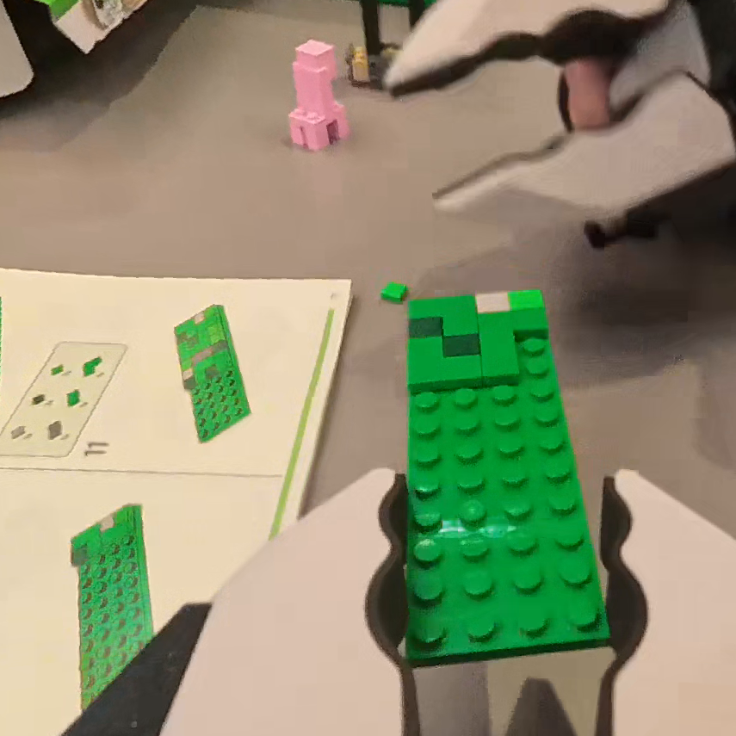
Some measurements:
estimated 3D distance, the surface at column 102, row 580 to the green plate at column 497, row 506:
4.8 inches.
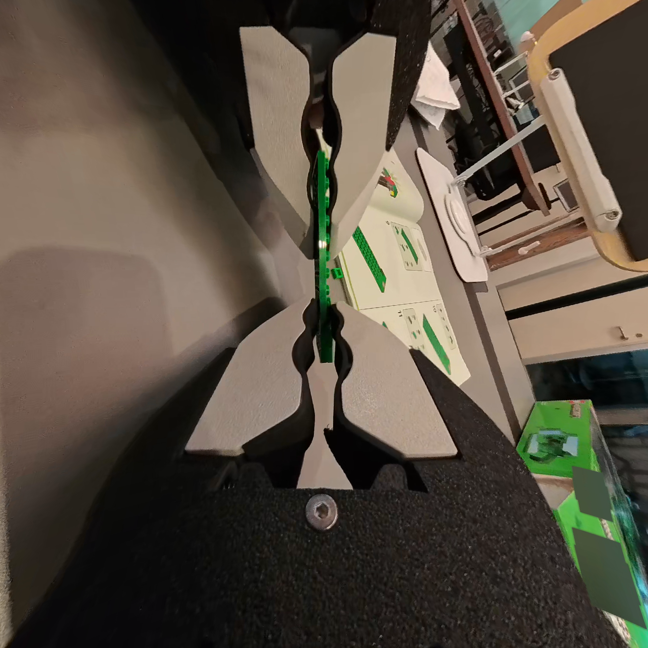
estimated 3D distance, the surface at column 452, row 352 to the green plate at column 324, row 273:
9.3 inches.
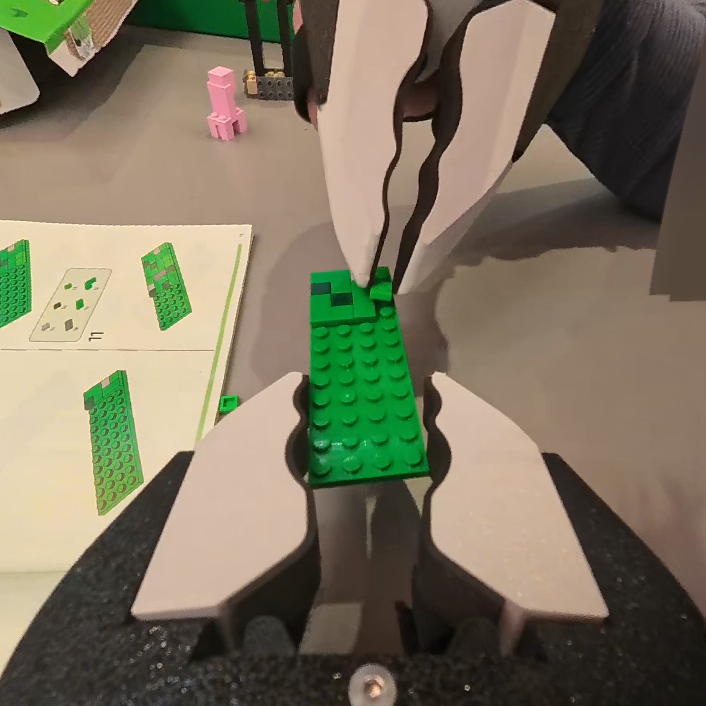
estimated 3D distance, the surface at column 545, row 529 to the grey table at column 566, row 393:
5.7 inches.
